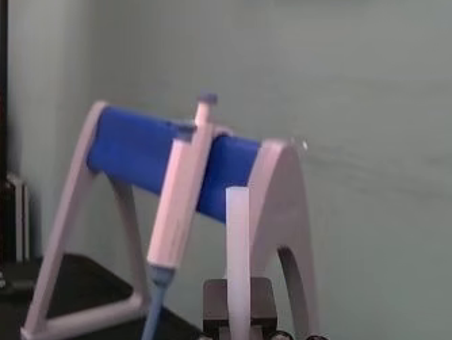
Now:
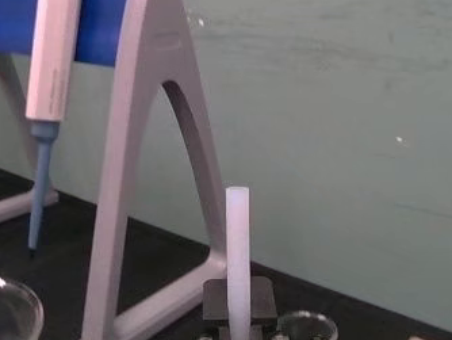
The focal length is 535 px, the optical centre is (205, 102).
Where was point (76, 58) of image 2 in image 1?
[197, 209]
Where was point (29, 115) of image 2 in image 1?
[150, 259]
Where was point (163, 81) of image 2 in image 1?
[278, 247]
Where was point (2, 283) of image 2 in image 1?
out of view
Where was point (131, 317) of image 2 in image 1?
out of view
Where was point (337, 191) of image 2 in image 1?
out of view
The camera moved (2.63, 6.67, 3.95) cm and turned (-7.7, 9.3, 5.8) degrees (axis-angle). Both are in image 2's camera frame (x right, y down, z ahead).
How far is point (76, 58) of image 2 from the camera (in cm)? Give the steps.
Same point in image 1: (197, 209)
Lens distortion: small
Without the rotation = (197, 209) rotated by (7.7, -9.3, -5.8) degrees = (117, 141)
Parallax in y = 141 - 58 = 83 px
Pixels from centre = 141 - 102 = 39 px
Depth = (focal length × move down - pixels from centre × move ahead) / parallax = (535 × 6.67 - 39 × 3.95) / 83 = (3568.45 - 154.05) / 83 = 3414.4 / 83 = 41.1 cm
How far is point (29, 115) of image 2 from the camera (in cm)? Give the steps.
Same point in image 1: (150, 259)
Lens distortion: small
Without the rotation = (150, 259) rotated by (7.7, -9.3, -5.8) degrees = (76, 196)
Parallax in y = 196 - 115 = 81 px
Pixels from centre = 196 - 102 = 94 px
Depth = (focal length × move down - pixels from centre × move ahead) / parallax = (535 × 6.67 - 94 × 3.95) / 81 = (3568.45 - 371.3) / 81 = 3197.15 / 81 = 39.5 cm
